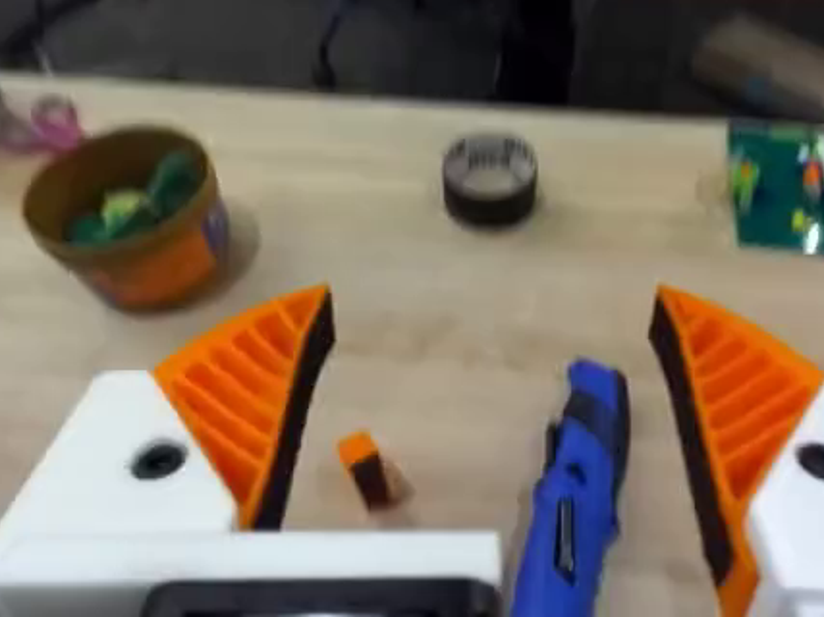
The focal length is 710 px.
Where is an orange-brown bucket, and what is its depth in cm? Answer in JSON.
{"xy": [147, 270], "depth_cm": 52.9}
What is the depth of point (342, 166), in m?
0.69
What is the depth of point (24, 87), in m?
0.77
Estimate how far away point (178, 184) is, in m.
0.56
